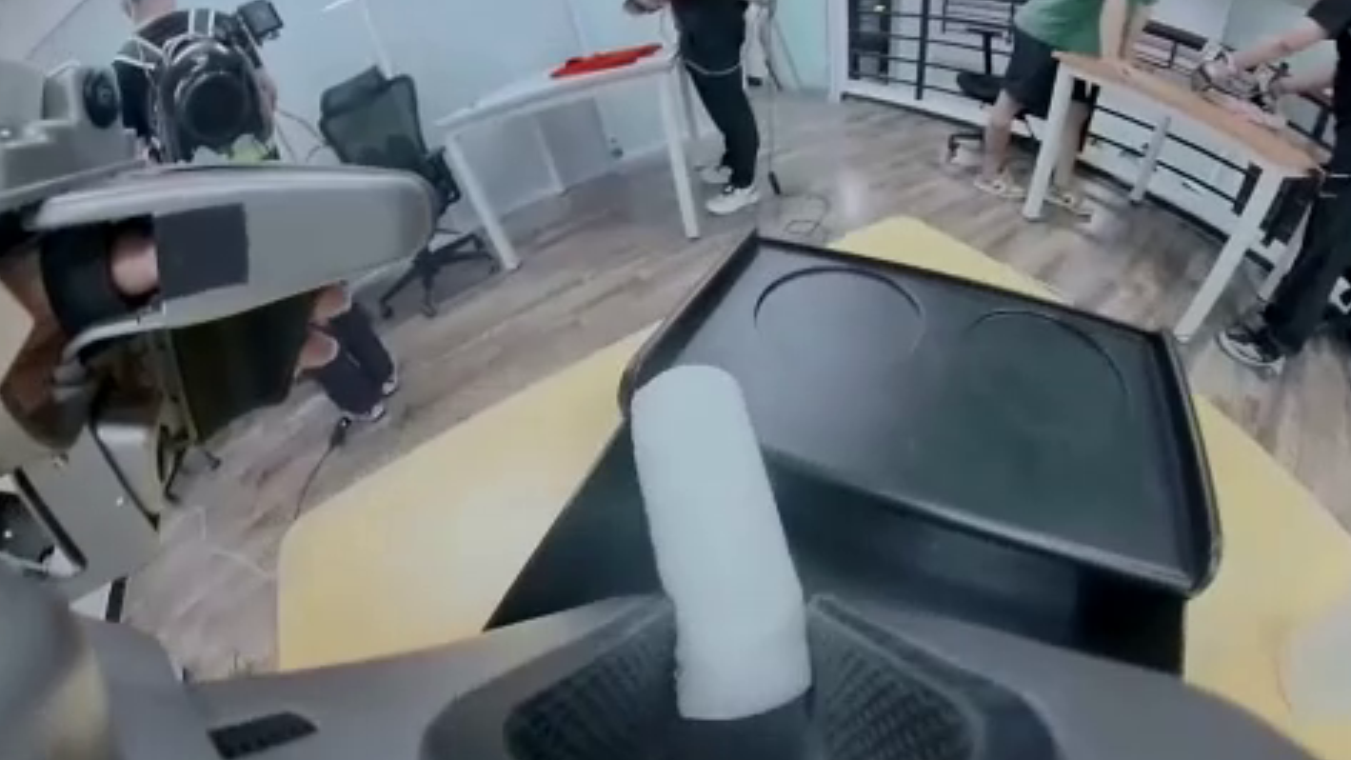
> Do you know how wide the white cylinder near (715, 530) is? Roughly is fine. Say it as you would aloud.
Three centimetres.
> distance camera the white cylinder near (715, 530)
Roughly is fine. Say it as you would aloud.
Eleven centimetres.
